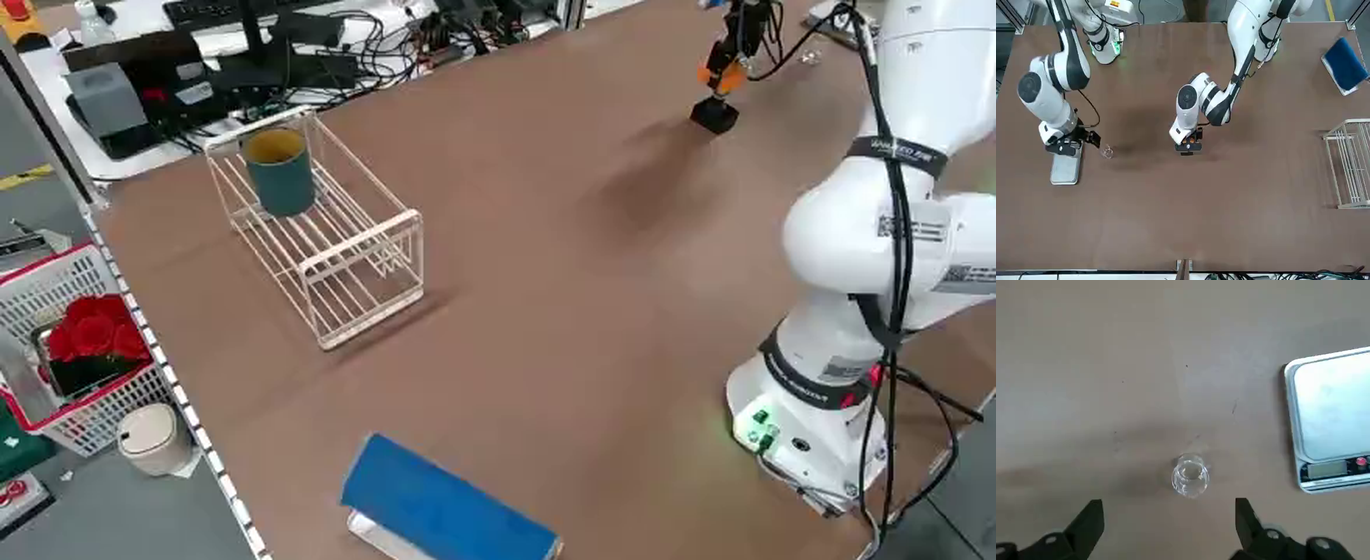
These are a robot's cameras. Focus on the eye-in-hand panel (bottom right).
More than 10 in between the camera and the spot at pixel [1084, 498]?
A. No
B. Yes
B.
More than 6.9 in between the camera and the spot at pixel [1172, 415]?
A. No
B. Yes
B.
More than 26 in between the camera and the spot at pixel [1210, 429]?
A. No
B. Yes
A.
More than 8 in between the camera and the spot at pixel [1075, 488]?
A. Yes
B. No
A.
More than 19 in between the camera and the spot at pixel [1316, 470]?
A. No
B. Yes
A.
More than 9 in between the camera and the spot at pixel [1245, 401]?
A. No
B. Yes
B.
